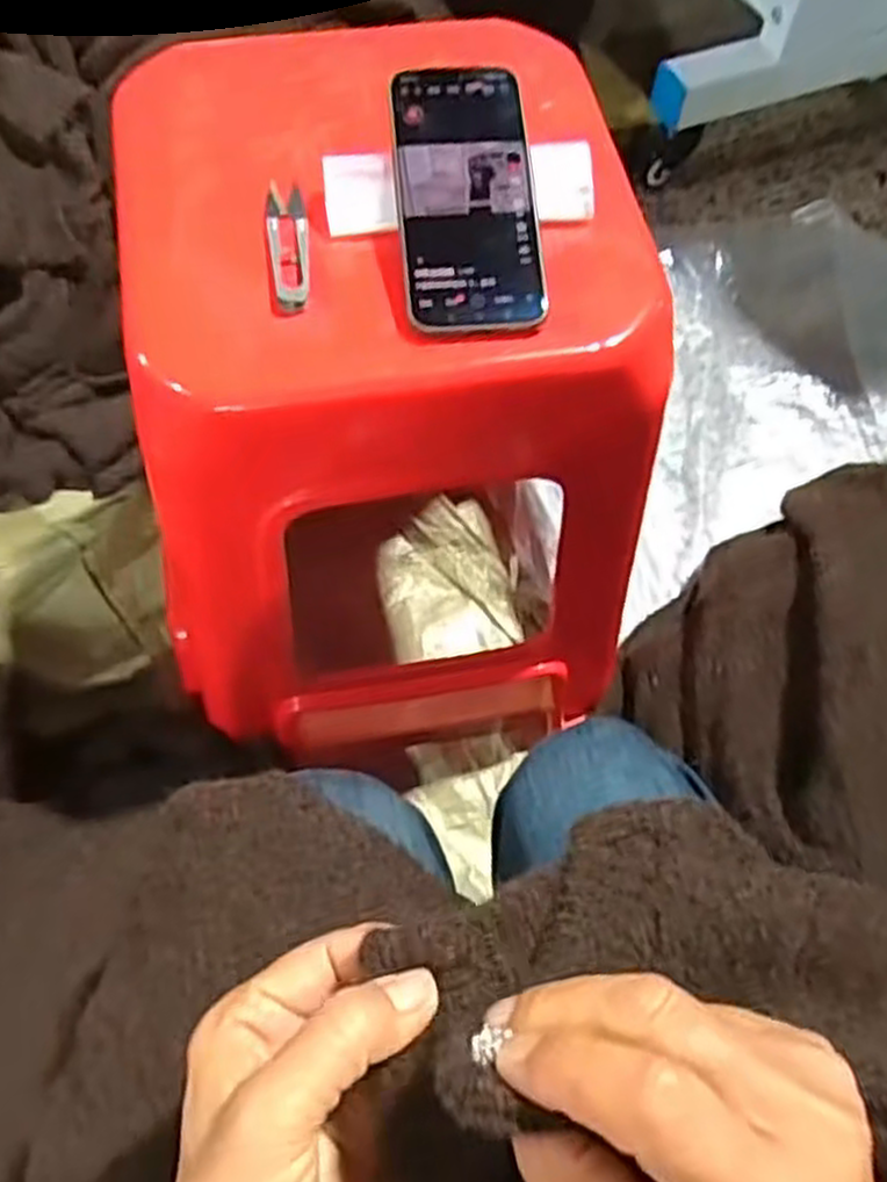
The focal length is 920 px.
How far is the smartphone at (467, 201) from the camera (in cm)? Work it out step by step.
Opposite edges: (454, 67), (480, 334)
Actual size across the view: about 14.7 cm
Apparent size = sqrt((480 - 454)^2 + (334 - 67)^2) = 268 px
Distance from the camera = focal length * actual size / apparent size = 920 * 14.7 / 268 = 50.5 cm
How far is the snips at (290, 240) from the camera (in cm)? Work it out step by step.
Opposite edges: (292, 187), (297, 312)
Actual size across the view: about 7.0 cm
Apparent size = sqrt((297 - 292)^2 + (312 - 187)^2) = 125 px
Distance from the camera = focal length * actual size / apparent size = 920 * 7.0 / 125 = 51.5 cm
